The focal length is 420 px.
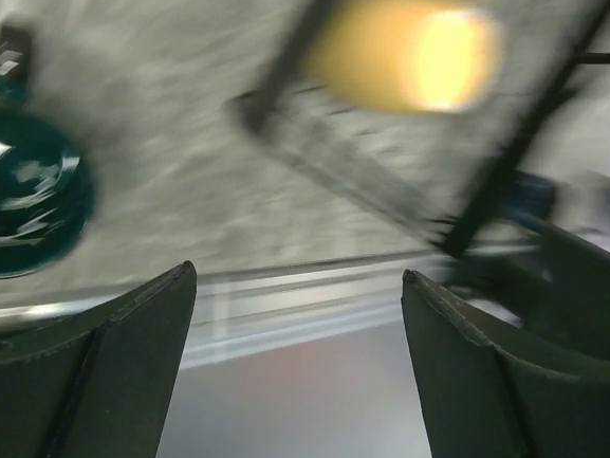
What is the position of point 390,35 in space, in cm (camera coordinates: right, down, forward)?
(4.8, -10.9, 23.0)

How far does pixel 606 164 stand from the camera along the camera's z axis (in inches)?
24.43

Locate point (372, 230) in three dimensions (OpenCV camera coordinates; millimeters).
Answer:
(72, 1, 437)

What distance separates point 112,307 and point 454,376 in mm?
83

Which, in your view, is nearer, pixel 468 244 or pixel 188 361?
pixel 188 361

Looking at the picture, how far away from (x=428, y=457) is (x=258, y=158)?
678 mm

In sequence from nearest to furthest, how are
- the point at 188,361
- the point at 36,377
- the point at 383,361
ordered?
the point at 36,377, the point at 188,361, the point at 383,361

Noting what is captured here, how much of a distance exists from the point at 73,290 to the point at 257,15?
24.3cm

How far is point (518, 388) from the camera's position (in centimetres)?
6.4

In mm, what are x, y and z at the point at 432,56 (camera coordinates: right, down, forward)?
(70, -94, 222)

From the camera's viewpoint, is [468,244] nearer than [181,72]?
No

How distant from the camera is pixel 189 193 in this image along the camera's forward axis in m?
0.32

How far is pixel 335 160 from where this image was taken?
37.4 centimetres

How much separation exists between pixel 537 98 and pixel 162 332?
46.4cm

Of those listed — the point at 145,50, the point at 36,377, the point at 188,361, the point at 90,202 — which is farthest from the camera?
the point at 188,361

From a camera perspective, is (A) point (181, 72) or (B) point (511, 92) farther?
(B) point (511, 92)

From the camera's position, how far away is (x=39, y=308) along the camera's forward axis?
0.30 meters

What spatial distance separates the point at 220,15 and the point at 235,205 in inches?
5.62

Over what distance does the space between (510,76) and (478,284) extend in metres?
0.27

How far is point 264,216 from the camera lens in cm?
36.6

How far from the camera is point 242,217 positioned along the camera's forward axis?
356 millimetres

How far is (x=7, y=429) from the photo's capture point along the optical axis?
62 millimetres

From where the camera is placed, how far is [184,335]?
0.14 m
